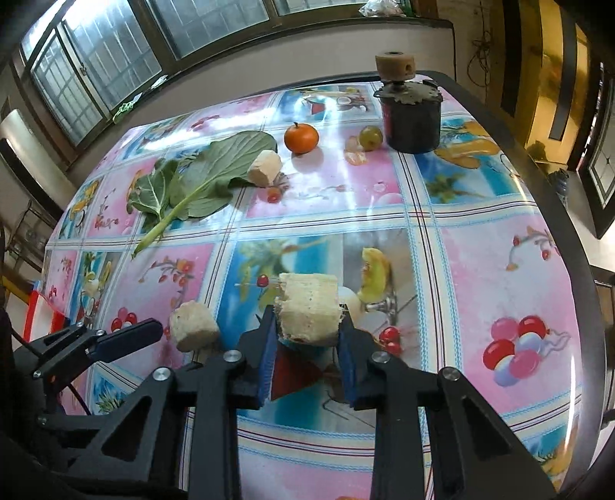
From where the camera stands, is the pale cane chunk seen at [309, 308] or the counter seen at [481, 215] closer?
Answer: the pale cane chunk
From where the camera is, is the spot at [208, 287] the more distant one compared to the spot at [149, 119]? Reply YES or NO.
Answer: NO
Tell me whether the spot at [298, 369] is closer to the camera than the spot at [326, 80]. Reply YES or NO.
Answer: YES
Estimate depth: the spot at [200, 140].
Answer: ~257 mm
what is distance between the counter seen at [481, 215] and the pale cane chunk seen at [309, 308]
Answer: ~131 mm
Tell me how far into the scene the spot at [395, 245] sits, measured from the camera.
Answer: ~138 mm
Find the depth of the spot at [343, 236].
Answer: ~153 mm
